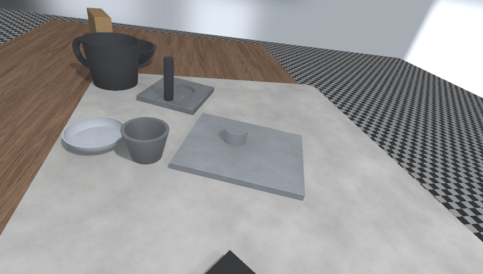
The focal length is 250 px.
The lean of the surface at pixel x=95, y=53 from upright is 5°.
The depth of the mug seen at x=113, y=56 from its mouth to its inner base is 6.7 cm.
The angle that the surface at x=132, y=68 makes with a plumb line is 6°.
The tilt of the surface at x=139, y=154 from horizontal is 77°.
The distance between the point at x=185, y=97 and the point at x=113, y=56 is 11.7 cm.
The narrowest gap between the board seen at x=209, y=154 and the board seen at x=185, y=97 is 1.4 cm.
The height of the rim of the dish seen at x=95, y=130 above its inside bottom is 1.1 cm.
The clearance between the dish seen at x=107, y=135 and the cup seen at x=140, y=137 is 1.0 cm.
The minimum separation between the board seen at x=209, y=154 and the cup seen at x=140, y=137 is 1.3 cm.
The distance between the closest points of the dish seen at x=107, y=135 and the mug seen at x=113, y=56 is 10.3 cm.
